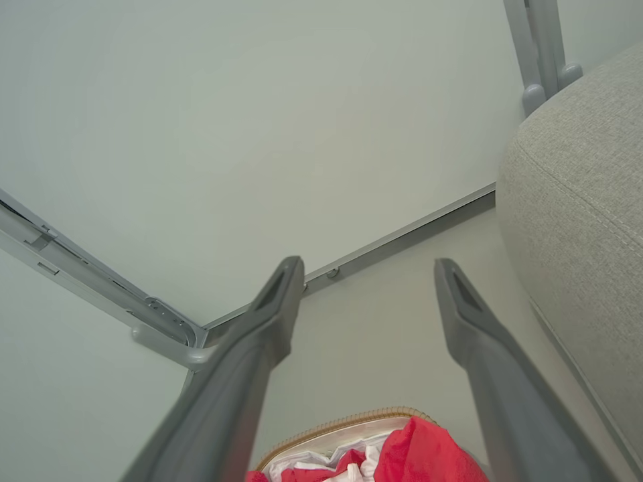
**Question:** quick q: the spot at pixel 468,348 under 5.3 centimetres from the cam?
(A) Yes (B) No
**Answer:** B

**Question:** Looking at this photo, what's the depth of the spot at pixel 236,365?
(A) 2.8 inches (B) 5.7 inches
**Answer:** A

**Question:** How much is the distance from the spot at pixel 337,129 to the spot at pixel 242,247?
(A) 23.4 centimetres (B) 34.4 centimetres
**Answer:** B

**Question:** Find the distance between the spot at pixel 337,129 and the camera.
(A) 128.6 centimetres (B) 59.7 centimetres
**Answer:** B

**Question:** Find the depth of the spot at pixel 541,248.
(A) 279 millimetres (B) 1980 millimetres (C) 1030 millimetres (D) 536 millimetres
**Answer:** A

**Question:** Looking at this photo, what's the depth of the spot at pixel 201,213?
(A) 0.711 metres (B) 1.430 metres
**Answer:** A

